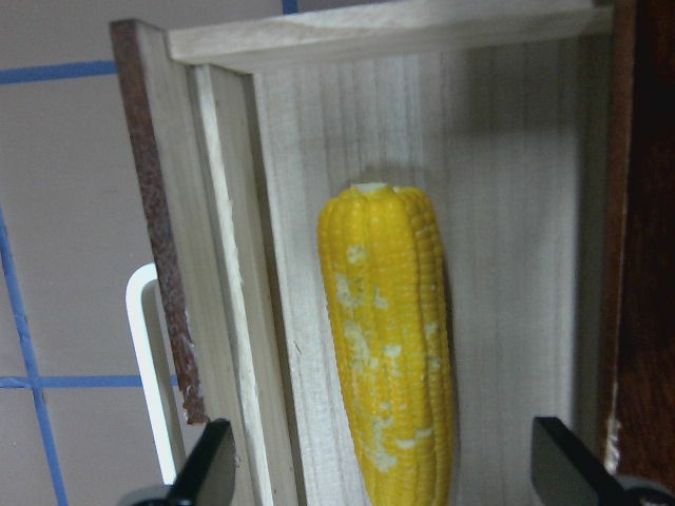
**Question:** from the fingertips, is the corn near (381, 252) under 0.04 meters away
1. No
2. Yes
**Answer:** 1

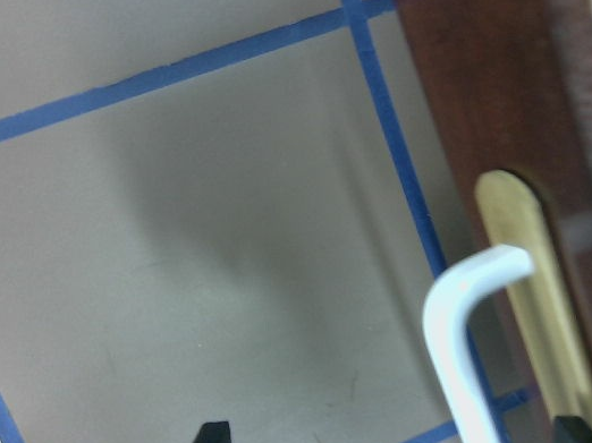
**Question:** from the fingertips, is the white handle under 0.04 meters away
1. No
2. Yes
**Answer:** 1

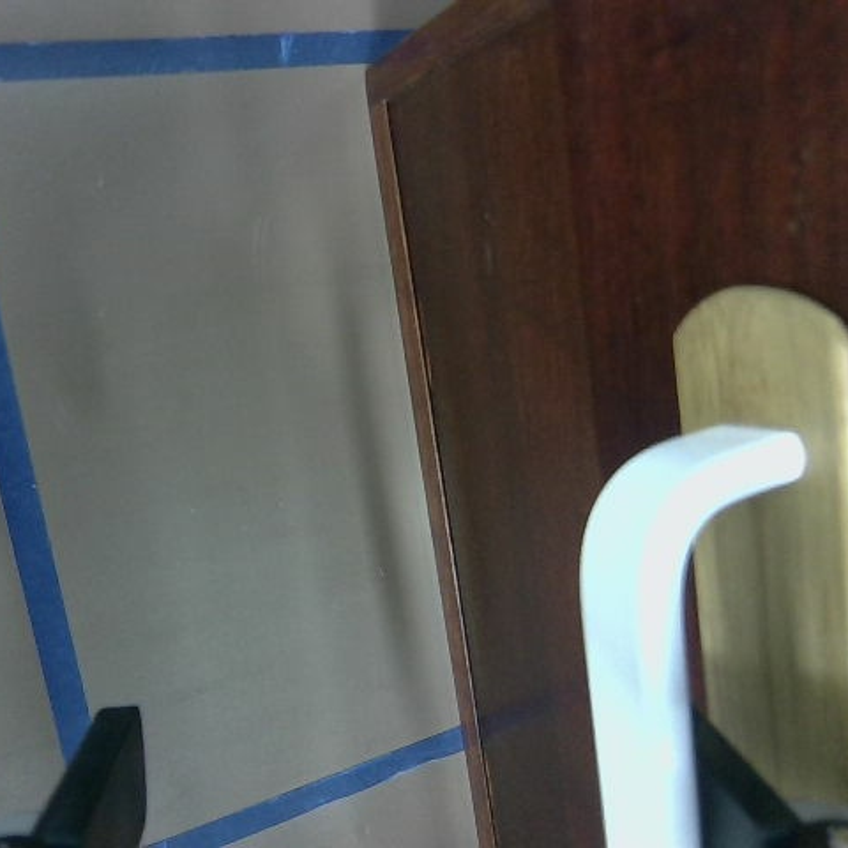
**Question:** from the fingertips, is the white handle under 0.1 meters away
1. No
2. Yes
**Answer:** 2

